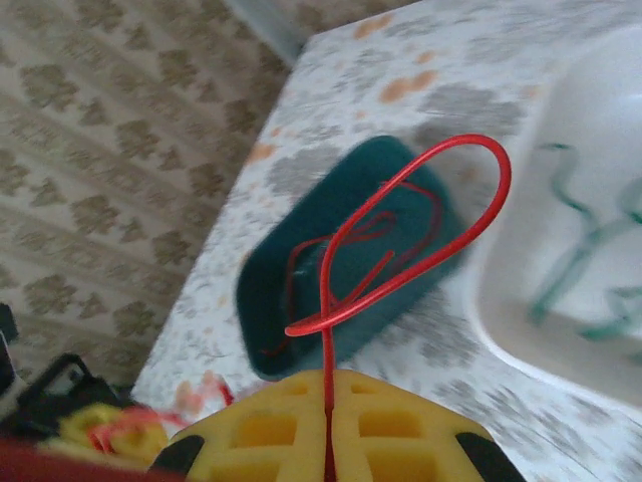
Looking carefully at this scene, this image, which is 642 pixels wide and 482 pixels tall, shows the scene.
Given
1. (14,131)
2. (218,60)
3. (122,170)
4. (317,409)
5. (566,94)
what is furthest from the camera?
(218,60)

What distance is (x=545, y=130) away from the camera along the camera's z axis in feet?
0.919

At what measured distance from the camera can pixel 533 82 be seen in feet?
1.210

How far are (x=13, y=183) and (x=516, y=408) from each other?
2.203 ft

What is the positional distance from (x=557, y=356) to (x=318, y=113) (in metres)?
0.463

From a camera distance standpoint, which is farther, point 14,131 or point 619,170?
point 14,131

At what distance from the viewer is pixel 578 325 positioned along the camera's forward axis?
264 mm

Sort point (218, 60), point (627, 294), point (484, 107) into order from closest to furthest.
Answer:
point (627, 294)
point (484, 107)
point (218, 60)

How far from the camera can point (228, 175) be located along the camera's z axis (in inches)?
30.00

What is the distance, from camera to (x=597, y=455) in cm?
23.3

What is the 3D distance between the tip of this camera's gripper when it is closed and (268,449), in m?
0.034

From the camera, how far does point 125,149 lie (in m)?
0.637

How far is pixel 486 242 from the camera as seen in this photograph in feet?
0.872

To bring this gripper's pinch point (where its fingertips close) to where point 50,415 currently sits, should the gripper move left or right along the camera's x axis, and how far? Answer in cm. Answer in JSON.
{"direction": "left", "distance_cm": 13.7}

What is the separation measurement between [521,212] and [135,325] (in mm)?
660

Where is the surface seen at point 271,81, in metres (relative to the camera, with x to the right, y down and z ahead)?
(-0.105, -0.318, 0.783)

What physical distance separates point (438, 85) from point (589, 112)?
0.607 feet

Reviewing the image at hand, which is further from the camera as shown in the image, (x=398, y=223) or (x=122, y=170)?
(x=122, y=170)

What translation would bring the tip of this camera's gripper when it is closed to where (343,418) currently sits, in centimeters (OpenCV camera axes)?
(0.2, -0.5, -2.5)

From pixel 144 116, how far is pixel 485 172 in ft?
1.798

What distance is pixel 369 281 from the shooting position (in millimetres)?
389

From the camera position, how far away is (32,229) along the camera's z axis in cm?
57.5

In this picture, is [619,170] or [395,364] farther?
[395,364]

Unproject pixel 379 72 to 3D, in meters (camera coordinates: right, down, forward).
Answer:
(0.077, -0.231, 0.538)

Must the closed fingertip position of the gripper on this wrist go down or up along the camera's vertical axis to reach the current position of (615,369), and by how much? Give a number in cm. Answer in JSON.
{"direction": "down", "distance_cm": 4.4}

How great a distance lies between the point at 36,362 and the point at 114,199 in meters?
0.282

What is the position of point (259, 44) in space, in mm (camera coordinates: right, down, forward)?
(-125, -379, 753)
